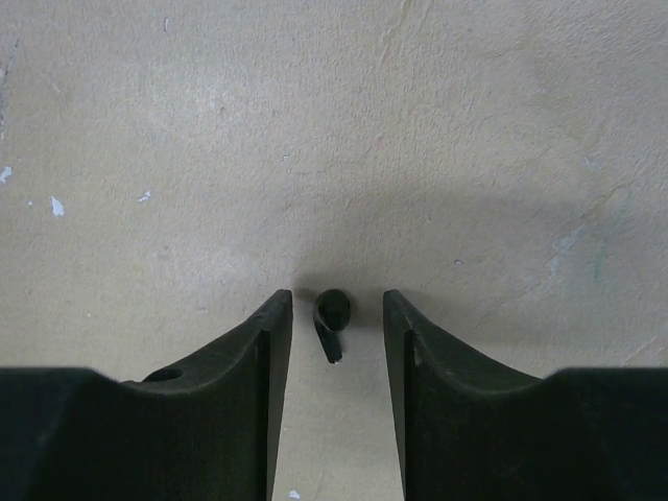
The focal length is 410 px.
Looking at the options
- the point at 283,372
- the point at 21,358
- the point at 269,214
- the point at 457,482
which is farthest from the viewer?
the point at 21,358

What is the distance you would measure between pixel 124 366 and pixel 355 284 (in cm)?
11.1

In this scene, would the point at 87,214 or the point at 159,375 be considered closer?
the point at 159,375

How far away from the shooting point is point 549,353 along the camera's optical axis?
156mm

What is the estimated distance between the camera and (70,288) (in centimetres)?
16.9

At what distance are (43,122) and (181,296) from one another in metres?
0.079

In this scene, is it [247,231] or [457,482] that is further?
[247,231]

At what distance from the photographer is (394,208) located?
143 mm

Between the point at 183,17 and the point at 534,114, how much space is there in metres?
0.115

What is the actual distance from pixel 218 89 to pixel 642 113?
0.134 meters

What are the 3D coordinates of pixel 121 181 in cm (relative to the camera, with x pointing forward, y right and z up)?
(15.0, -8.1, 2.8)

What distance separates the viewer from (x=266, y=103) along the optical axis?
13.5cm

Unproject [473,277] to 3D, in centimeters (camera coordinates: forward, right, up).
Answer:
(14.9, 4.8, -0.8)

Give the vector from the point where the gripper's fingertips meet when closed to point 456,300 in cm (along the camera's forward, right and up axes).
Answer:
(0.3, 4.4, -0.1)

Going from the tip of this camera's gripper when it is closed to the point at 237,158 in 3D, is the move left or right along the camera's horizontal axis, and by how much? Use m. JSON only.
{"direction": "left", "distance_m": 0.035}

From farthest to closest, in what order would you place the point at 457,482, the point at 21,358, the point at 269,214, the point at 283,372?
the point at 21,358 → the point at 269,214 → the point at 283,372 → the point at 457,482

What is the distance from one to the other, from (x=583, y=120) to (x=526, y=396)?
0.118 meters

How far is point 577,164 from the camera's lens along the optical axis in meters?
0.132

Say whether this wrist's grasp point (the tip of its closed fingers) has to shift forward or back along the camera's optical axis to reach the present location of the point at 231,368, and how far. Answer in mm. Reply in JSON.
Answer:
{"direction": "back", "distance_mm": 71}

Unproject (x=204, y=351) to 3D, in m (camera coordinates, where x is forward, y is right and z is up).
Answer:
(0.091, -0.031, -0.021)

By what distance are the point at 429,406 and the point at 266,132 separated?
0.342ft

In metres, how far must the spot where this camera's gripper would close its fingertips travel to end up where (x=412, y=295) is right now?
0.028

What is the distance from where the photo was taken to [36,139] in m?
0.148

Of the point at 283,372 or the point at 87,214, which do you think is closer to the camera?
the point at 283,372

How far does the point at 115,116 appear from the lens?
142 mm

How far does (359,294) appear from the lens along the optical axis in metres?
0.156

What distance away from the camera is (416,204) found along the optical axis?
0.465ft
